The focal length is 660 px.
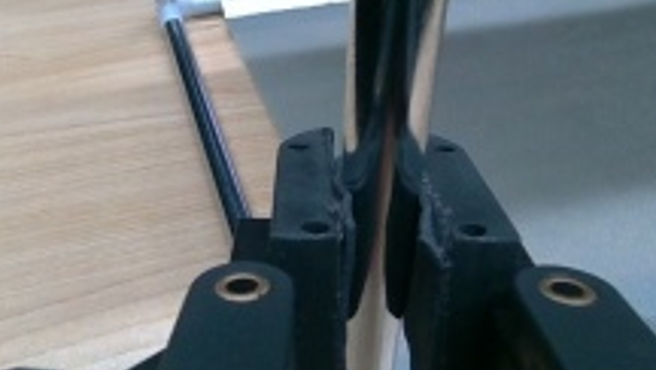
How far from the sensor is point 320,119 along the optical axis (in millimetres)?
262

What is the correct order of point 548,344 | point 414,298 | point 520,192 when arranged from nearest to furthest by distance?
point 548,344 → point 414,298 → point 520,192

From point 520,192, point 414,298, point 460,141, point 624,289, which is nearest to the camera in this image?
point 414,298

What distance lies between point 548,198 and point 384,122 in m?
0.164

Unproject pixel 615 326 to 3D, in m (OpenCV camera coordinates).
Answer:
(0.029, 0.014, 0.068)

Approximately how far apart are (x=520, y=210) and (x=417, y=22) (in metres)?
0.162

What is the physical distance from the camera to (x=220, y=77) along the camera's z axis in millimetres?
287

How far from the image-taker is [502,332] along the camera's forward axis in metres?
0.077

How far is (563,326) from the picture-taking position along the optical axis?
68 mm

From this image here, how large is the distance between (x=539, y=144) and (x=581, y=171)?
0.78 inches

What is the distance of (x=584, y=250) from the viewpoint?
0.212 m

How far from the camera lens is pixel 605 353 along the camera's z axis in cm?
6.4

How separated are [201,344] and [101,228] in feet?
0.532

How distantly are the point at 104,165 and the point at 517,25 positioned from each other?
8.26 inches

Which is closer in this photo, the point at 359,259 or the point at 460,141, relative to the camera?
the point at 359,259

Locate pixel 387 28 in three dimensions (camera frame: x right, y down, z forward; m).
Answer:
(0.007, -0.018, 0.075)

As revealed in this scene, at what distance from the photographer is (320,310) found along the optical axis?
0.080 meters

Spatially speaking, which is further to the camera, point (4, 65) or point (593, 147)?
point (4, 65)

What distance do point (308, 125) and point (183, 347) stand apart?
20.0 cm

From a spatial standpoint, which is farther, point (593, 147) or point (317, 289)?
point (593, 147)

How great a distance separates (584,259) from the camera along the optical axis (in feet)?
0.685

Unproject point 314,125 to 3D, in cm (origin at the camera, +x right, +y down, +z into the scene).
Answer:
(-0.5, -2.3, 25.9)

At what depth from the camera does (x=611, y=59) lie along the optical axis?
0.304 m
